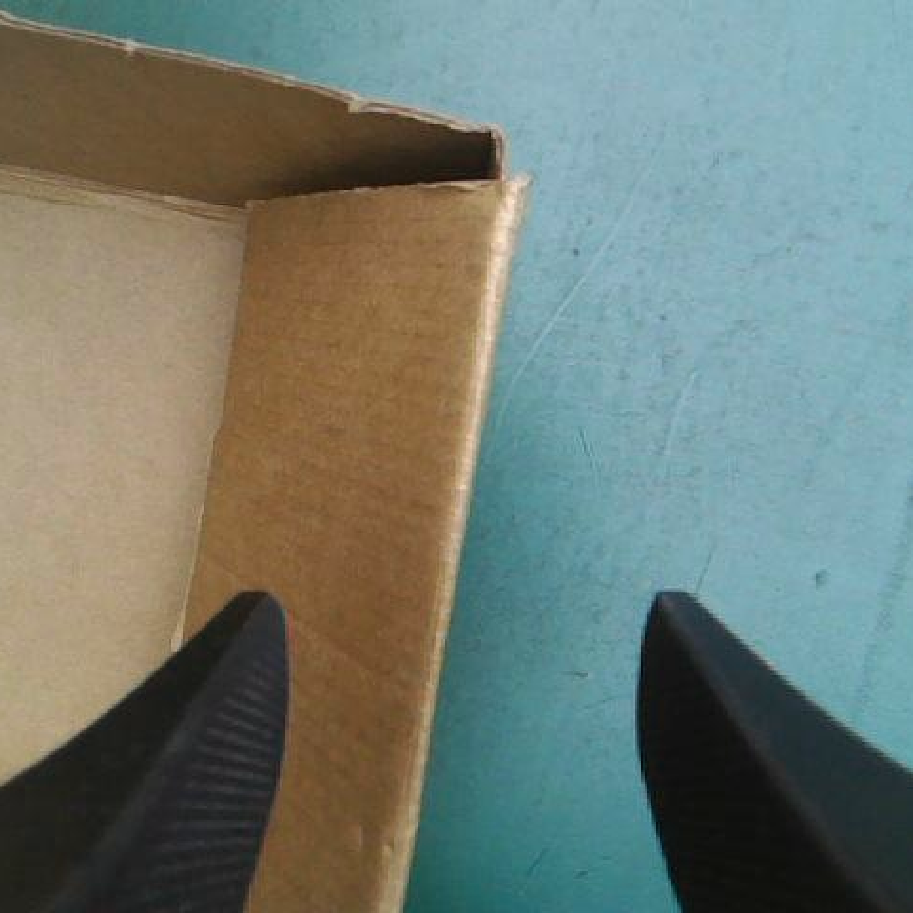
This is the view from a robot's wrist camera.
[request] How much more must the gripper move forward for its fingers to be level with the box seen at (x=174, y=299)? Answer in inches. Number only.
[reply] 5.7
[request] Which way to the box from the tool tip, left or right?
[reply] left
